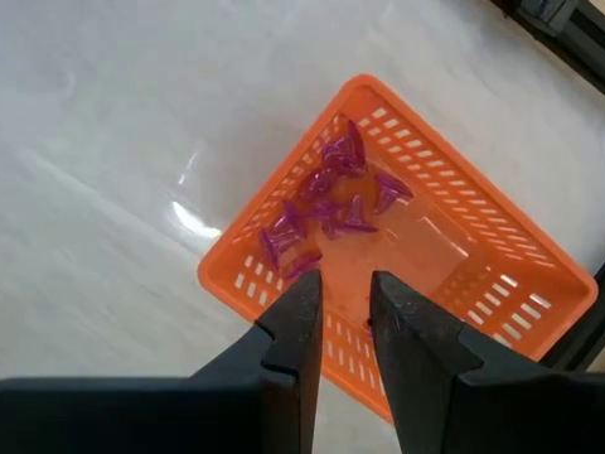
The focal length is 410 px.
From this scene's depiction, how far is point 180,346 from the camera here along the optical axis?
245 mm

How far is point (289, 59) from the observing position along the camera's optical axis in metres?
0.219

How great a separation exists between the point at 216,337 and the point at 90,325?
0.071m

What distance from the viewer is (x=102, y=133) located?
22.1 cm

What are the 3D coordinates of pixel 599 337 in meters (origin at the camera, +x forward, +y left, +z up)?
(0.236, -0.175, -0.065)

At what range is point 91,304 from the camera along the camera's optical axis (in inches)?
9.32

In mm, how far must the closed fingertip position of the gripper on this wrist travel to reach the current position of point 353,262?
129

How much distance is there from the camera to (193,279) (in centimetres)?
23.7

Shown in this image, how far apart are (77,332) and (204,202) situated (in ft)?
0.347

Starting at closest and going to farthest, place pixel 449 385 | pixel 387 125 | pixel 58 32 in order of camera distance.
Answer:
pixel 449 385 → pixel 387 125 → pixel 58 32

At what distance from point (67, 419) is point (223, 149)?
0.200m

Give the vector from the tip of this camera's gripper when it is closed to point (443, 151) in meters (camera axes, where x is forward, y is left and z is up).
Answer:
(0.063, -0.045, 0.050)

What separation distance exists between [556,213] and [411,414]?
21.2cm

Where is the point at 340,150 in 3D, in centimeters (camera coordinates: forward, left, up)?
(22.1, -2.1, 4.1)

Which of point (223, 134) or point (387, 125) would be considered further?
point (223, 134)

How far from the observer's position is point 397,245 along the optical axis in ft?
0.775

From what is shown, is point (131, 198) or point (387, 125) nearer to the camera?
point (387, 125)

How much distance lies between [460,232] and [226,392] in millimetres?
223

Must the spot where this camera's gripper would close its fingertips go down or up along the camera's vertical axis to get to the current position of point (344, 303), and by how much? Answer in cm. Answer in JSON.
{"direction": "down", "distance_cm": 2.6}

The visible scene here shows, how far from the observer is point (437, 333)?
0.237ft

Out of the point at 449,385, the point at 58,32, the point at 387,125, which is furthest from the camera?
the point at 58,32

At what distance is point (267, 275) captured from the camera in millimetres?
226

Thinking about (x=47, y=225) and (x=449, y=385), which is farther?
(x=47, y=225)

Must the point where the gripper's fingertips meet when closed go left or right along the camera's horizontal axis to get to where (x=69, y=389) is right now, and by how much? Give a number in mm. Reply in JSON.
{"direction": "left", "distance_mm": 34}

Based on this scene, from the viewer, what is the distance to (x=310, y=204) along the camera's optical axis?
0.229 meters

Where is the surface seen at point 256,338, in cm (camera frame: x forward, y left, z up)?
(7.0, 0.8, -1.9)

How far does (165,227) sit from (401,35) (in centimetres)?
16.6
